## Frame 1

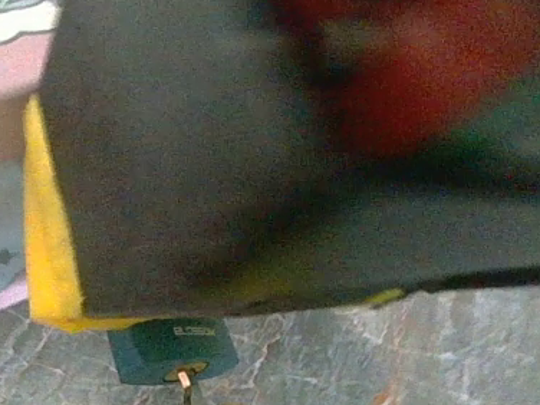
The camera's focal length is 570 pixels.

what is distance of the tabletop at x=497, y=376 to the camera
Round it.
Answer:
That's 15 cm.
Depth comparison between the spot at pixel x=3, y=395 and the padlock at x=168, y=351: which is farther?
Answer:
The spot at pixel x=3, y=395 lies farther out.
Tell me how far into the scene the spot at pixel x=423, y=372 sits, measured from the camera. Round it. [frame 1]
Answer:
Close to 15 cm.
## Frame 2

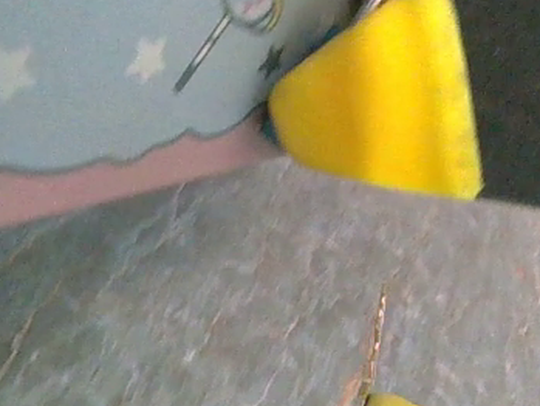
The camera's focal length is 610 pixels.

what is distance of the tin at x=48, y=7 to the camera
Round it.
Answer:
About 9 cm.
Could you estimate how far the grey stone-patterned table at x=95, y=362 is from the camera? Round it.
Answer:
I'd say 16 cm.
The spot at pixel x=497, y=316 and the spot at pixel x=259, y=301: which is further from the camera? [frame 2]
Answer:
It would be the spot at pixel x=497, y=316.
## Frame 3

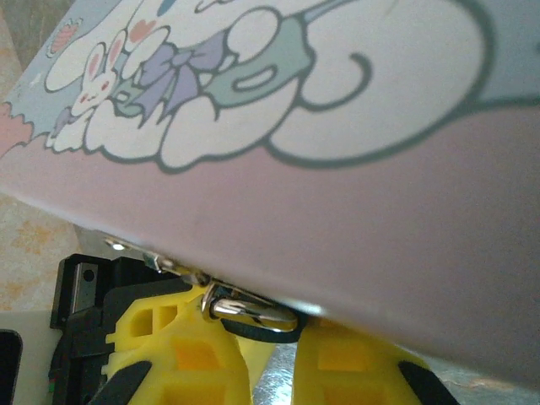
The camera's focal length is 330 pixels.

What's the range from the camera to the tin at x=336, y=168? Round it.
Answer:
Somewhere near 5 cm.
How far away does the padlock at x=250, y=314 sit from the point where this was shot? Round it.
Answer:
Somewhere near 8 cm.
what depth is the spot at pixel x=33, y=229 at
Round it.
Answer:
Close to 54 cm.
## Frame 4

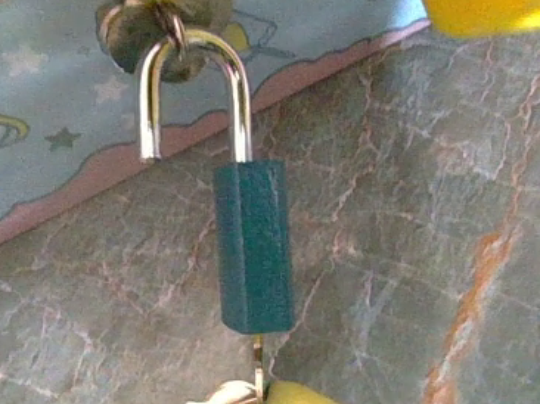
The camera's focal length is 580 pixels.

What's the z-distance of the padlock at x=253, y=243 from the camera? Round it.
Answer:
I'd estimate 9 cm.
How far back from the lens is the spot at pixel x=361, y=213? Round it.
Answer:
13 cm from the camera.
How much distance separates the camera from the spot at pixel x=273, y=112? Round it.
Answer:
That's 14 cm.
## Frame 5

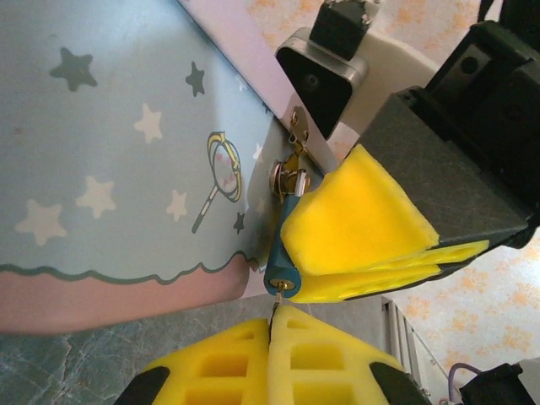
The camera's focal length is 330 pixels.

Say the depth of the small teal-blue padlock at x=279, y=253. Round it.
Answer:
9 cm, roughly.
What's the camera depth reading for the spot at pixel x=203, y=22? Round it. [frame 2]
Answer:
The spot at pixel x=203, y=22 sits about 10 cm away.
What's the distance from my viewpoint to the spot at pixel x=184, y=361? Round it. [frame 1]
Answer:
The spot at pixel x=184, y=361 sits about 9 cm away.
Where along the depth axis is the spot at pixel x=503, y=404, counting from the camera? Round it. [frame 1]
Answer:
About 15 cm from the camera.
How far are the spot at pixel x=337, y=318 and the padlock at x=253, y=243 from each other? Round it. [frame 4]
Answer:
Best guess: 4 cm.
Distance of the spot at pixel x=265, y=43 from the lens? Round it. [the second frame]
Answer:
Looks like 11 cm.
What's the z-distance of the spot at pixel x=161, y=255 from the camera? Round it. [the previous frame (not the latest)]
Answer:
Maybe 13 cm.
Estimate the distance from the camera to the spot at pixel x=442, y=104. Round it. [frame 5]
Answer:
Somewhere near 13 cm.
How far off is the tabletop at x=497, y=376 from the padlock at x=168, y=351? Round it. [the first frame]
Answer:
Around 10 cm, point to point.
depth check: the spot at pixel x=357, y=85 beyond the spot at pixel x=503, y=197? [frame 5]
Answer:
Yes
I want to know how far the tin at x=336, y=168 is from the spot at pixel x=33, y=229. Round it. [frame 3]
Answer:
I'd say 64 cm.
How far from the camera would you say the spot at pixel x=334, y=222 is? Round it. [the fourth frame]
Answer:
Depth: 13 cm.
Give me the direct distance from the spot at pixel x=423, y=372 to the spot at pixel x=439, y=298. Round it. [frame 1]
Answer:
The distance is about 2 cm.
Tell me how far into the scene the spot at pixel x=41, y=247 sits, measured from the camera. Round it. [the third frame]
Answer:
Depth: 56 cm.
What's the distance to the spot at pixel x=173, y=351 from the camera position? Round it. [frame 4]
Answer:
Close to 12 cm.
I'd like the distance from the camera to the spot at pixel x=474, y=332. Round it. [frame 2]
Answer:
Looks like 29 cm.
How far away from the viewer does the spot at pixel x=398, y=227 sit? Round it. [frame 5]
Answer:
Around 8 cm.
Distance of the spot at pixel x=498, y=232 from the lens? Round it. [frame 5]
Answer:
9 cm, roughly.
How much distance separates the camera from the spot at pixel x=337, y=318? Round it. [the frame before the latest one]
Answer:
That's 12 cm.
